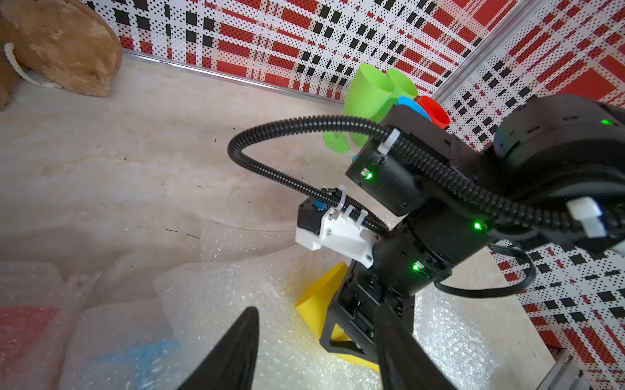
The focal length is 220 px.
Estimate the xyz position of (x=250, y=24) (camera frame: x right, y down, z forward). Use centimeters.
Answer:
(-14.0, -33.8, 46.9)

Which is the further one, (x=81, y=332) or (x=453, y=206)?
(x=81, y=332)

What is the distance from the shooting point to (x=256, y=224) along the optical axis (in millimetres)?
346

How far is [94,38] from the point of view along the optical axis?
0.295 m

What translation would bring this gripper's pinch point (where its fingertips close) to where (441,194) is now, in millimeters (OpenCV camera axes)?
(82, -50, 47)

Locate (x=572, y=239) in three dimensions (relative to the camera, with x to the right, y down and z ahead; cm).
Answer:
(12.9, 2.2, 11.0)

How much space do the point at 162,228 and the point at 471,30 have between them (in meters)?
0.860

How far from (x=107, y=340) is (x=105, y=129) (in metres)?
0.281

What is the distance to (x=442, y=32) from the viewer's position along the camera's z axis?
0.603 m

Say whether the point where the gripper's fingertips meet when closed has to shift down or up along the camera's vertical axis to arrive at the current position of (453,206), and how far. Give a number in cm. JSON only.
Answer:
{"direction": "up", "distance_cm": 4.2}

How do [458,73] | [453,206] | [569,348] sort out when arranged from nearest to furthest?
[453,206] → [569,348] → [458,73]

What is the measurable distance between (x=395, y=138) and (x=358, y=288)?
0.122 metres

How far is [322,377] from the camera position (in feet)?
0.819

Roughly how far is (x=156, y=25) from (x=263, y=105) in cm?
23.6

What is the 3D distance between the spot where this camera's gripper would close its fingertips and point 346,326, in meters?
0.110

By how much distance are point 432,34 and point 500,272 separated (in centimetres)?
62.7

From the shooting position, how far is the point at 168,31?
1.438 feet

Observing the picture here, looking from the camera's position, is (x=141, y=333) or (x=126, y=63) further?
(x=126, y=63)

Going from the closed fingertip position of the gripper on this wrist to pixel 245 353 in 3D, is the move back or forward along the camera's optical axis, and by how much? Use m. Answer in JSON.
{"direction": "back", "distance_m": 0.018}

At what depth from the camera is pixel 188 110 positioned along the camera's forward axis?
1.304 ft

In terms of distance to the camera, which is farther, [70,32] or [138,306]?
[70,32]

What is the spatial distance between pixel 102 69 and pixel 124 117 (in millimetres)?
61

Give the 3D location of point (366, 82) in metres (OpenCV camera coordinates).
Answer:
(0.095, -0.192, 0.407)

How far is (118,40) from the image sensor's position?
33.0 cm

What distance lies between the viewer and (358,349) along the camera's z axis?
0.209 m

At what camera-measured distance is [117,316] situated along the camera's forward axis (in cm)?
18.0

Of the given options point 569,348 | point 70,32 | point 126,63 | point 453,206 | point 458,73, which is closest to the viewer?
point 453,206
